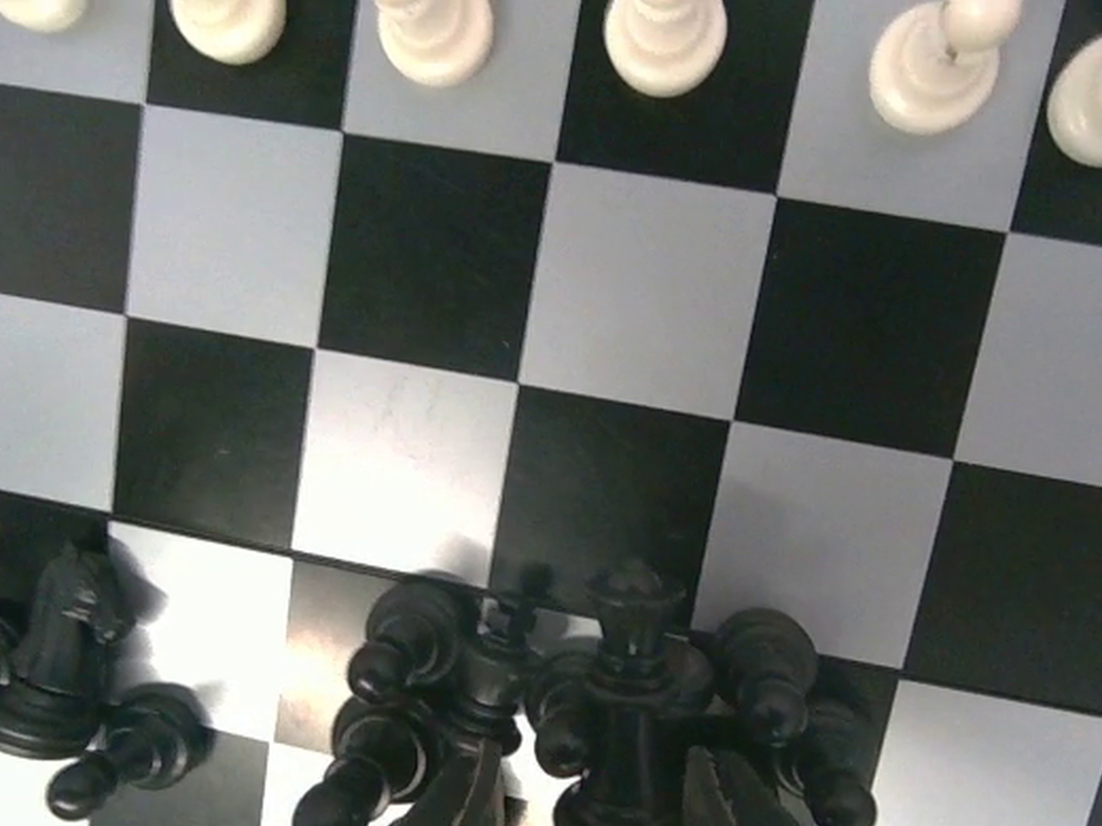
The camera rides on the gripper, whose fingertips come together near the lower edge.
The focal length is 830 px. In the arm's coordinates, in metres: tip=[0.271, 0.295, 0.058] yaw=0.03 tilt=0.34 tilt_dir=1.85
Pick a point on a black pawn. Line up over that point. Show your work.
Black pawn: at (157, 738)
Where the gripper would land: (600, 758)
Offset right in the image ~ -0.071 m
Offset up in the image ~ -0.007 m, ignoring height (the point only appears above the landing spot because of the viewpoint)
Image right, in the arm's axes = (cos(yaw), sin(yaw)) = (cos(0.03), sin(0.03)) = (1.000, 0.030)
Image up, in the arm's axes = (-sin(yaw), cos(yaw)) = (-0.030, 1.000)
Move = offset right * image right + offset up * image up = -0.071 * (1.000, 0.030) + (-0.007) * (-0.030, 1.000) = (-0.071, -0.009) m
Target = tip + move = (0.271, 0.295) + (-0.071, -0.009) = (0.200, 0.286) m
Length of the move = sqrt((-0.071)**2 + (-0.009)**2) = 0.072 m
Lined up already (within 0.02 m)? 0.072 >= 0.02, so no
